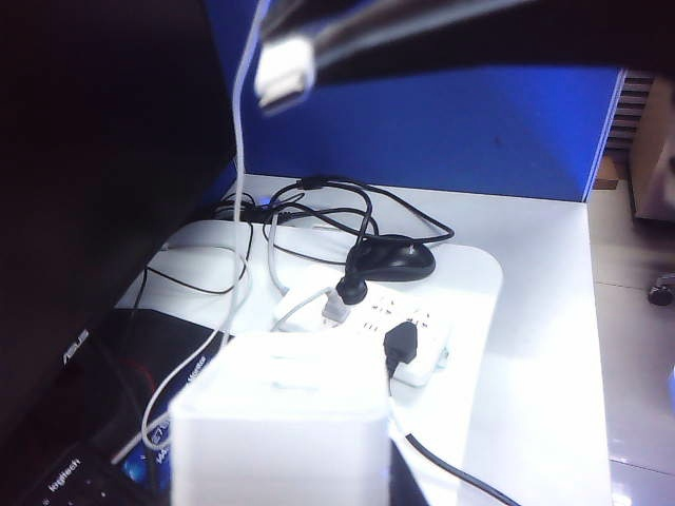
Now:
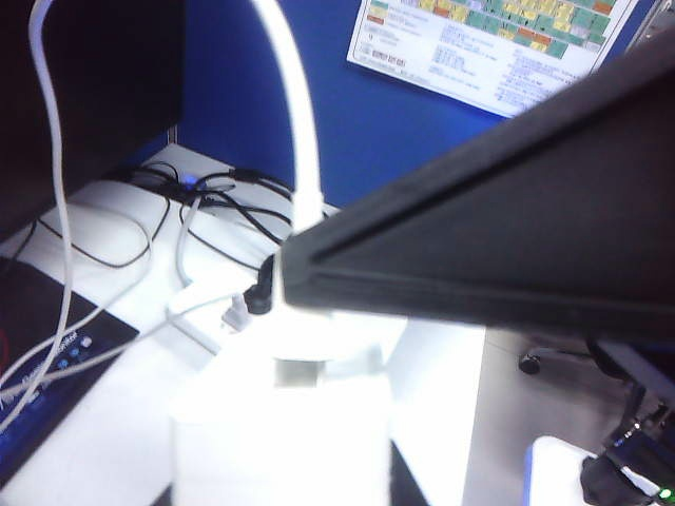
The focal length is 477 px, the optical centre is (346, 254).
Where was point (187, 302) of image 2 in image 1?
[288, 307]
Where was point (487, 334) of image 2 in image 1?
[604, 275]
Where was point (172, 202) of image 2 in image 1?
[254, 225]
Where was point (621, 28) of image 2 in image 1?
out of view
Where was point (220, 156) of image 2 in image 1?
[286, 172]
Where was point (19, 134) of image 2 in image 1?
[112, 197]
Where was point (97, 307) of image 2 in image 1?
[213, 330]
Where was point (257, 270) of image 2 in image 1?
[343, 264]
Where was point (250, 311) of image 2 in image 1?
[346, 302]
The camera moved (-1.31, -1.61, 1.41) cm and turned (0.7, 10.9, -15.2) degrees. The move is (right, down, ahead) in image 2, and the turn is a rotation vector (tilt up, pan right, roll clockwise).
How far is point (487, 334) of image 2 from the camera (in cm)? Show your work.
In image 1: (604, 275)
Lens distortion: small
Corrected for the turn = (604, 275) rotated by (-0.7, -10.9, 15.2) degrees = (484, 330)
Disparity in y = 330 − 334 = -4 px, too small to triangulate
Depth ≈ 175.1 cm
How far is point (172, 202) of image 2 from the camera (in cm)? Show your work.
In image 1: (254, 225)
Lens distortion: small
Corrected for the turn = (254, 225) rotated by (-0.7, -10.9, 15.2) degrees = (167, 193)
Disparity in y = 193 − 202 = -9 px, too small to triangulate
Depth ≈ 65.0 cm
